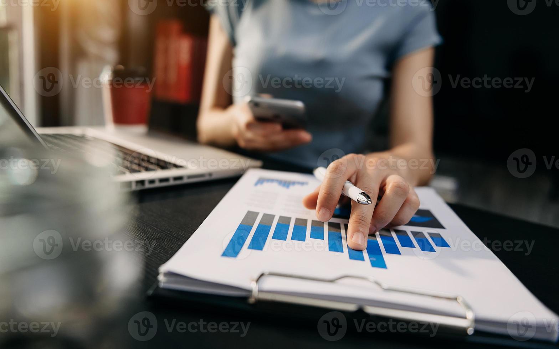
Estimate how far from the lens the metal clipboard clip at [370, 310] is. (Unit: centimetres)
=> 25.7 cm
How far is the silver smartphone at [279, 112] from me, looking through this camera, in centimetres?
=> 53.5 cm
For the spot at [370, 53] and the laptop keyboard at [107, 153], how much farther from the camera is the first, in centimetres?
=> 22.4 cm
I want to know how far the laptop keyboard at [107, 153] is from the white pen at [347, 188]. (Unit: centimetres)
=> 28.6 cm
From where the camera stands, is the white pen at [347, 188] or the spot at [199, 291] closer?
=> the spot at [199, 291]
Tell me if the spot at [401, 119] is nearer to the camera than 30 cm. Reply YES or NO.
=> NO
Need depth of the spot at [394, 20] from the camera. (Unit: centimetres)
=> 70.6 cm
